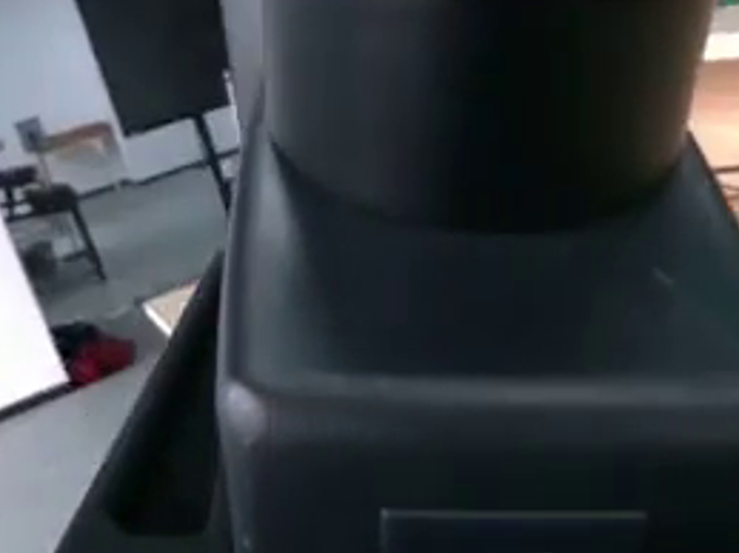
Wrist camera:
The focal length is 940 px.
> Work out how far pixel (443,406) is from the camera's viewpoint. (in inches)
Pixel (443,406) sits about 2.2 in away.
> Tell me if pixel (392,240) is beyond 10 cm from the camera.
No
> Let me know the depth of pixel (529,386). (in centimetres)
That's 5.7 cm.
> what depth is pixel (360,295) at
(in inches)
Depth: 2.4 in.
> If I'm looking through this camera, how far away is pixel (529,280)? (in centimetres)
About 6.2 cm from the camera.
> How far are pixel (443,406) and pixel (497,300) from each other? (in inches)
Best guess: 0.3 in.
